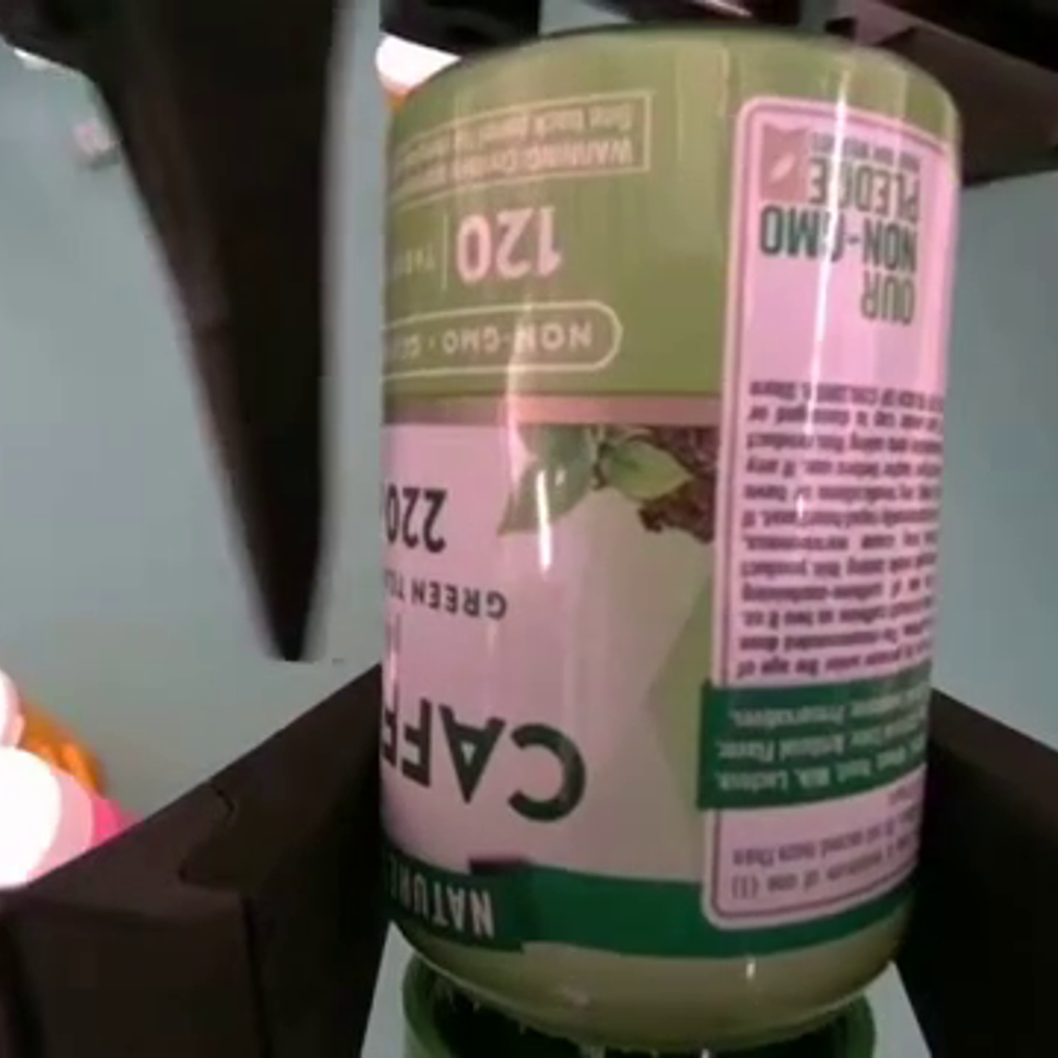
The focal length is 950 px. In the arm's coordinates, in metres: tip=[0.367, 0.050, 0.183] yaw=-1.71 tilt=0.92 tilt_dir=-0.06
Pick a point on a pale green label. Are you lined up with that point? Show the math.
Pale green label: pixel (653, 504)
Where the gripper would land if lowered straight down: (615, 694)
Offset right in the picture ~ 0.004 m
Offset up in the picture ~ -0.005 m (as if seen from straight overhead; perspective puts the point's pixel above the landing spot)
Picture right, in the arm's axes = (cos(yaw), sin(yaw)) = (cos(-1.71), sin(-1.71)) = (-0.139, -0.990)
Picture up, in the arm's axes = (-sin(yaw), cos(yaw)) = (0.990, -0.139)
Move = offset right * picture right + offset up * picture up = 0.004 * (-0.139, -0.990) + (-0.005) * (0.990, -0.139) = (-0.006, -0.003) m
Target = tip + move = (0.367, 0.050) + (-0.006, -0.003) = (0.361, 0.047) m
Length of the move = sqrt((-0.006)**2 + (-0.003)**2) = 0.007 m
Lined up (within 0.02 m)? 0.007 < 0.02, so yes
